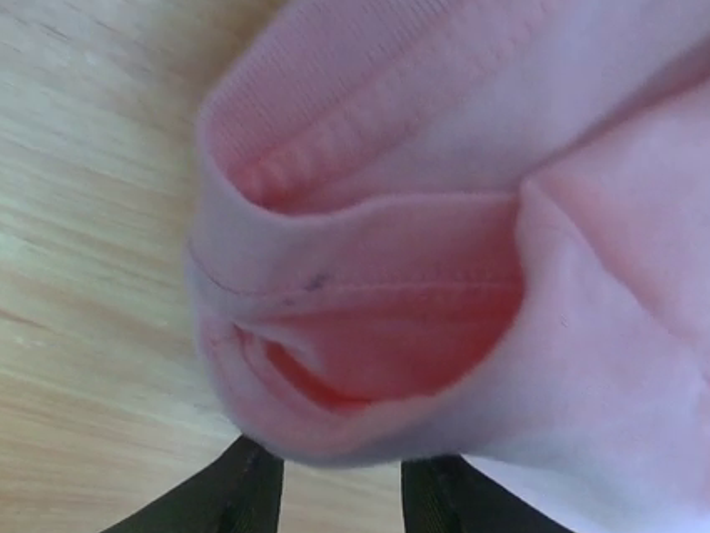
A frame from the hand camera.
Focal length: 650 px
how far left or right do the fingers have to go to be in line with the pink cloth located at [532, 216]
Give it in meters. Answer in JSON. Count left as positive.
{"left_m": -0.033}
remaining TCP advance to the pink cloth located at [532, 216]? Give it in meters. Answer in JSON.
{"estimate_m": 0.007}
